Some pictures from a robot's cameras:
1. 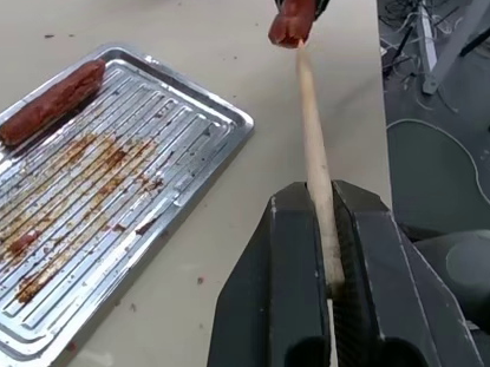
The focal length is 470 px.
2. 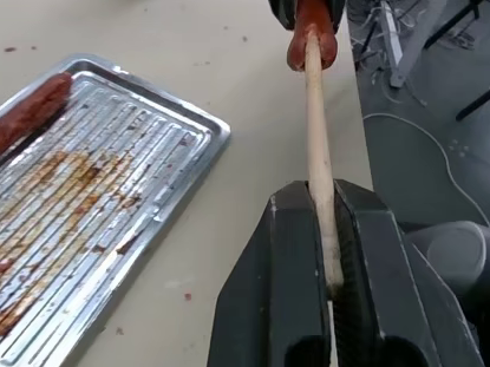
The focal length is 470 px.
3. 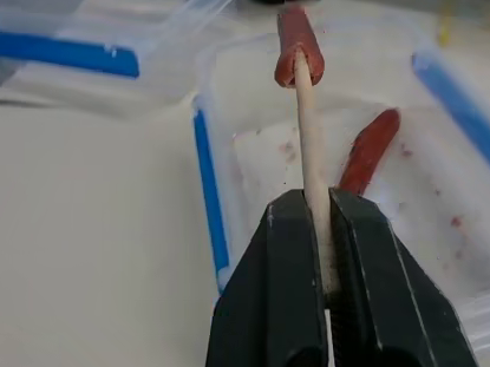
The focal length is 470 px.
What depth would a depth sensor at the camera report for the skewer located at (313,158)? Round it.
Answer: 10 cm.
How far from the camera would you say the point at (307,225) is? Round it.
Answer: 8 cm.
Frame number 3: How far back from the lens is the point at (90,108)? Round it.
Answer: 38 cm.
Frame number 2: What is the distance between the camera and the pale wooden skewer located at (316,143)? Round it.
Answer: 11 cm.
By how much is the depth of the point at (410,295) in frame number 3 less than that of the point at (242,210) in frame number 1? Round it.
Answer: 25 cm.
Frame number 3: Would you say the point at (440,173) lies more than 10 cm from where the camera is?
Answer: Yes.
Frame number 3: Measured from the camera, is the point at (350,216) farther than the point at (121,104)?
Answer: No.
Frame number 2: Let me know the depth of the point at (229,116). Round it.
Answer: 37 cm.
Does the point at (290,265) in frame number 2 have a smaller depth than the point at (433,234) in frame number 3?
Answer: Yes.
